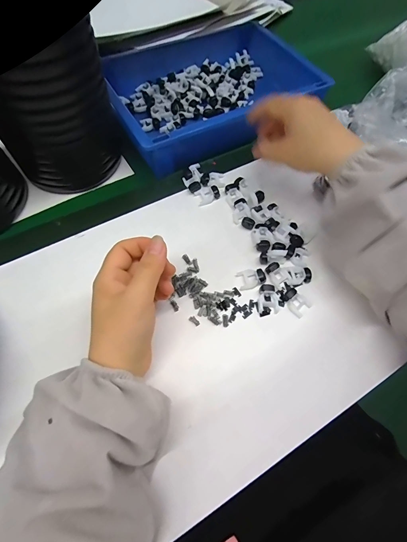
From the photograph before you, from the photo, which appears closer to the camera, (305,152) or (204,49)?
(305,152)

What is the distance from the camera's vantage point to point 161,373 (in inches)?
11.18

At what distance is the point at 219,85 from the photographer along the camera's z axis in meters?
0.502

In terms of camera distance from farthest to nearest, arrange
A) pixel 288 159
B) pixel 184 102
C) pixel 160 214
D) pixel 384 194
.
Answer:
1. pixel 184 102
2. pixel 160 214
3. pixel 288 159
4. pixel 384 194

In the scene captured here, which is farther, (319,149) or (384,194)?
(319,149)

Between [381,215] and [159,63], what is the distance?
1.463 ft

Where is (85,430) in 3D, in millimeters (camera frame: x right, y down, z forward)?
(-78, 105, 199)

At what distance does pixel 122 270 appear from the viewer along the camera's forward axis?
0.269 metres

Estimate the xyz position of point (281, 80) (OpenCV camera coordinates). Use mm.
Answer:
(132, -323, 511)

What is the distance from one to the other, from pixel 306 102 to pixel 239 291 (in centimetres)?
20.4

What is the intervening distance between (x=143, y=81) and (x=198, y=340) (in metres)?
0.441

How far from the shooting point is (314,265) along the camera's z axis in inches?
13.90

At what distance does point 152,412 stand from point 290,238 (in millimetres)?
251

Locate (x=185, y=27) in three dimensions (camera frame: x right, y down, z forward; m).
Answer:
(-0.037, -0.495, 0.614)

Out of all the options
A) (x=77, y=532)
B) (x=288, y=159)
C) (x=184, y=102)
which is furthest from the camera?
(x=184, y=102)

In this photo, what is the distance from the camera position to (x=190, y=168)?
416 millimetres

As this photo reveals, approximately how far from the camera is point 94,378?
0.220m

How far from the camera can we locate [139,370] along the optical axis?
24.5 cm

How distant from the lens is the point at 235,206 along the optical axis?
38.6cm

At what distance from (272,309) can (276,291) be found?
0.077 feet

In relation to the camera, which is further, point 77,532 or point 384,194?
point 384,194

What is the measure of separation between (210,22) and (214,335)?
668 millimetres

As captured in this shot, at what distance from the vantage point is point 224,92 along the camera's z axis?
48.8 centimetres
